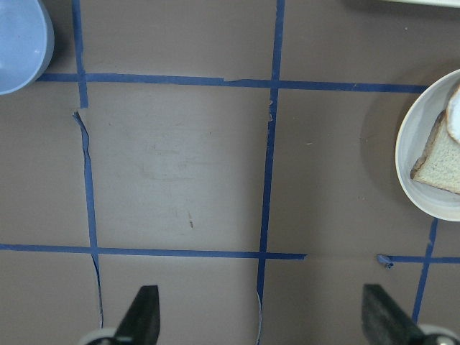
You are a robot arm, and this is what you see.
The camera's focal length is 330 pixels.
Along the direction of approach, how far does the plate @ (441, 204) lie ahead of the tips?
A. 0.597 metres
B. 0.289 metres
B
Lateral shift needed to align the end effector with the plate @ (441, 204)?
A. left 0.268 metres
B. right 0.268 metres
B
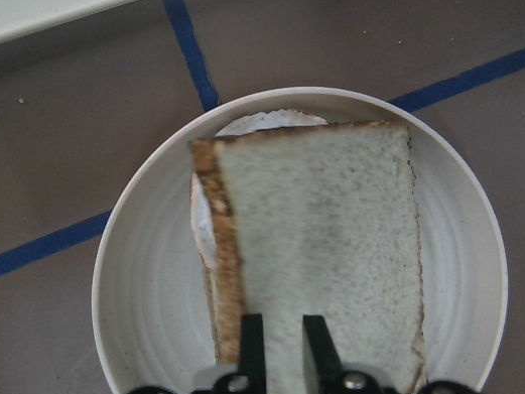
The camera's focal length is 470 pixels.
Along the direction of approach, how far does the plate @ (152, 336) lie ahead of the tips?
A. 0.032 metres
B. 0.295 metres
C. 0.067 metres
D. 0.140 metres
C
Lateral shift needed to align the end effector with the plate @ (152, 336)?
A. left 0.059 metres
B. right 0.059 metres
A
